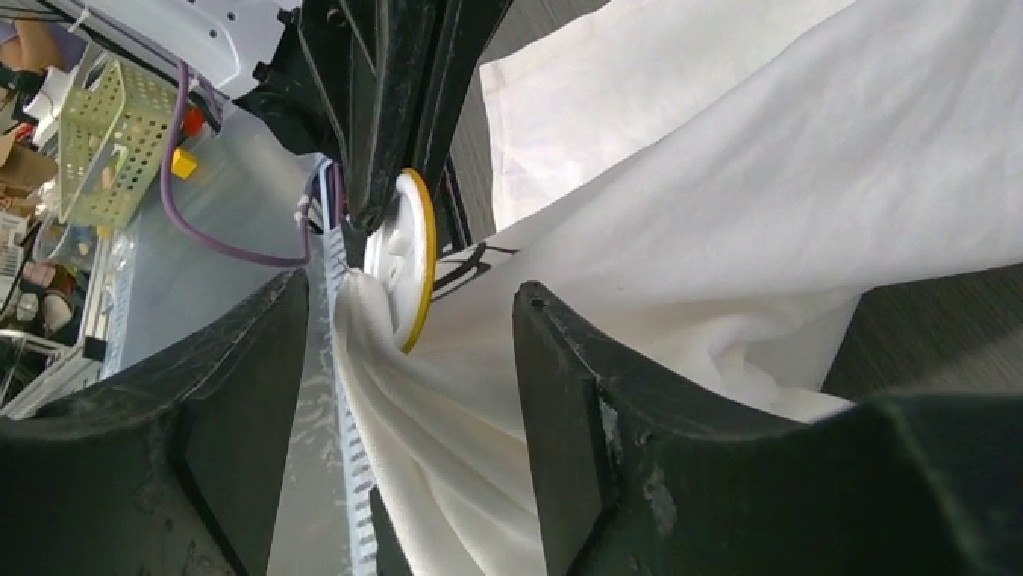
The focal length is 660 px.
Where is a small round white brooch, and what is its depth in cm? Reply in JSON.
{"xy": [403, 255], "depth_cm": 13.9}
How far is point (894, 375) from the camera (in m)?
0.272
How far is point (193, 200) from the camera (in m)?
0.809
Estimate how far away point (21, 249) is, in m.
2.721
